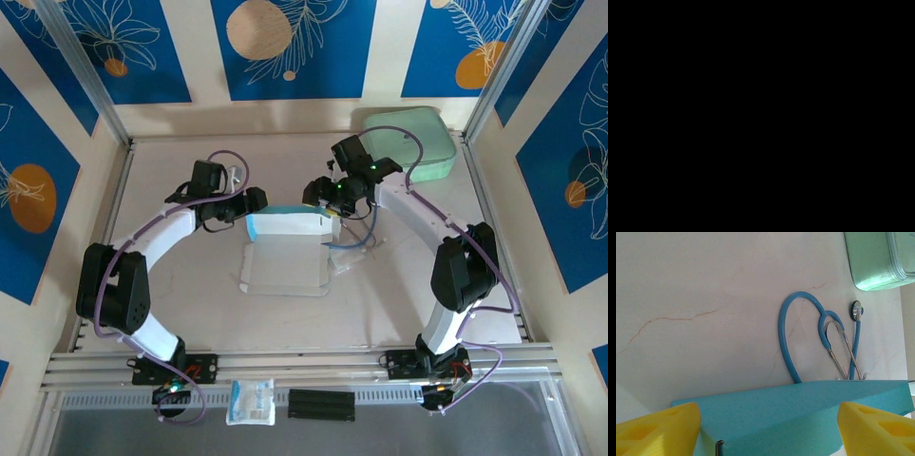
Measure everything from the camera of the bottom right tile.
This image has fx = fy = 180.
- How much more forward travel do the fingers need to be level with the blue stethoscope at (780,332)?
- Approx. 17.6 centimetres
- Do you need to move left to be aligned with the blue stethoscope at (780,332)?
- No
